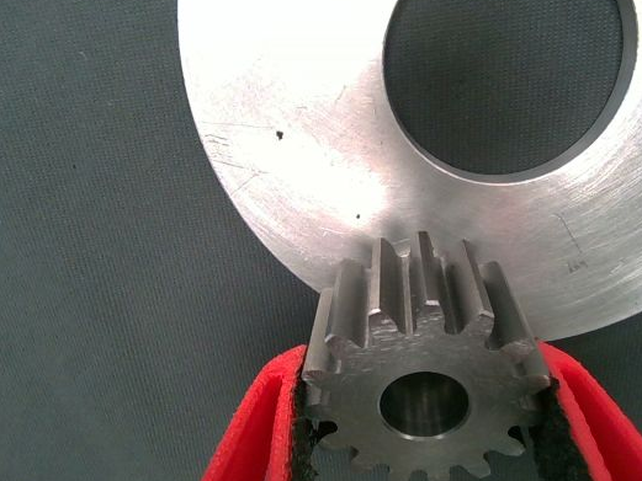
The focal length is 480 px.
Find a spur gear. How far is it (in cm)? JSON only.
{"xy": [424, 367], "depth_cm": 7.7}
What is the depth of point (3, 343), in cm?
14.2
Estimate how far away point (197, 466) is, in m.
0.155
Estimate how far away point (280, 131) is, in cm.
10.4
